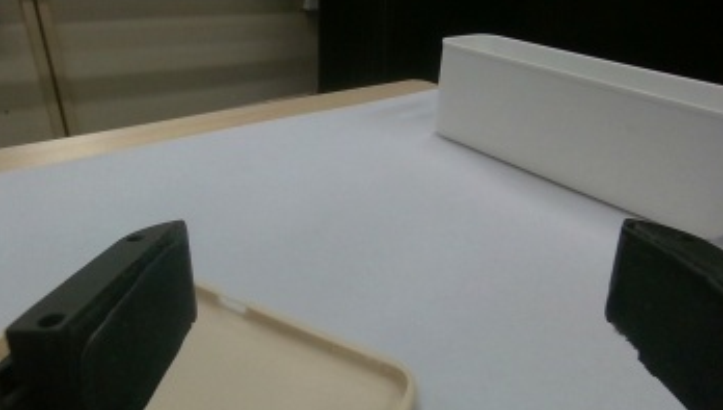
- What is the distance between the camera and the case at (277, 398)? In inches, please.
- About 7.3 in.
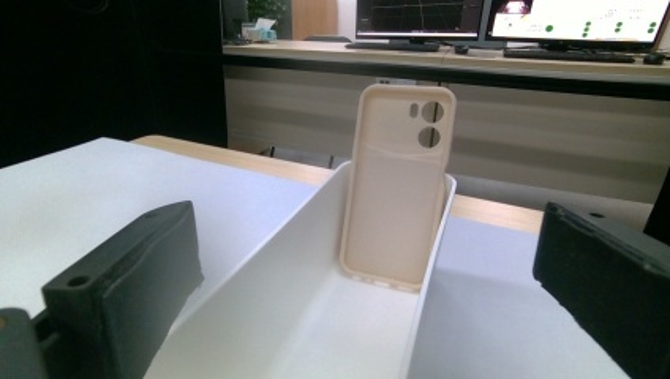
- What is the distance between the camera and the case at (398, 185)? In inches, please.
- About 11.7 in.
